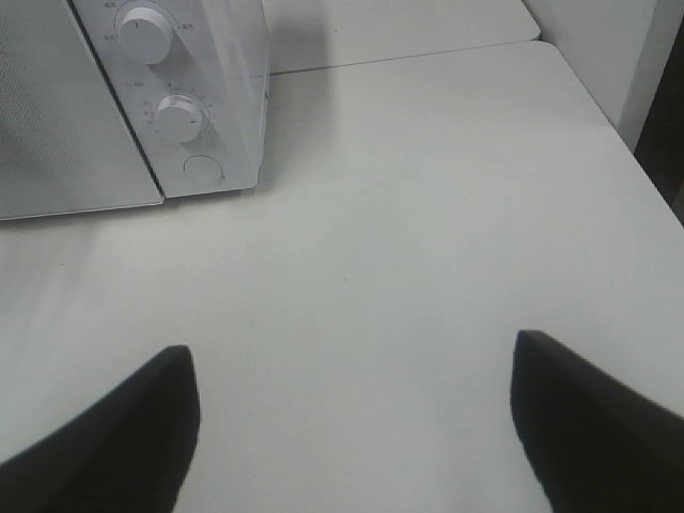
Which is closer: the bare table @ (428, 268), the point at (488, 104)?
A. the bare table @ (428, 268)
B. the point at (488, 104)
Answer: A
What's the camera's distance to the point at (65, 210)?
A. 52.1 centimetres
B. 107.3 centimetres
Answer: A
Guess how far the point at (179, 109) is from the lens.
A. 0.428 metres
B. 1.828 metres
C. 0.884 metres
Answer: A
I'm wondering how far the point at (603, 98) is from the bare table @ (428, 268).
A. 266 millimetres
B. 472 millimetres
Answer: A
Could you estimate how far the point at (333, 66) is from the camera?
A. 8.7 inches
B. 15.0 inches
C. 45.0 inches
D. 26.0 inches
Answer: D
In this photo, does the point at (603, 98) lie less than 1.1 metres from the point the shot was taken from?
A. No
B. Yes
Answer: B
